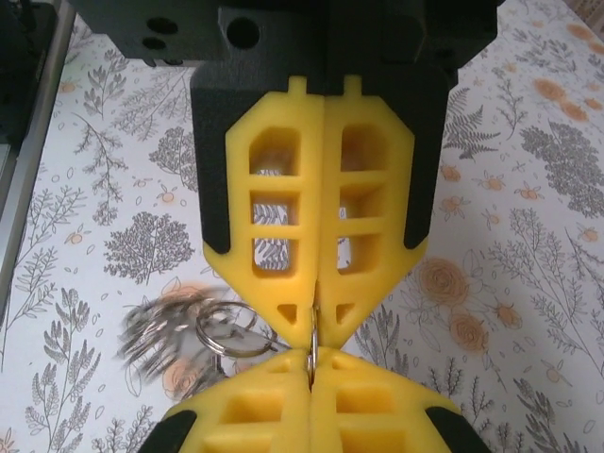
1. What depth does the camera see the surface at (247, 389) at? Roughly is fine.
7 centimeters
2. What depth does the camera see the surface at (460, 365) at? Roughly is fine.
26 centimeters
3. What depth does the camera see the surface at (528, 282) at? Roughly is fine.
30 centimeters
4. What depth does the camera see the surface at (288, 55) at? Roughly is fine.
7 centimeters
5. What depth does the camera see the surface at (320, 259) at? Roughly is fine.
9 centimeters
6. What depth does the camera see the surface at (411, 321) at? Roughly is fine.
27 centimeters
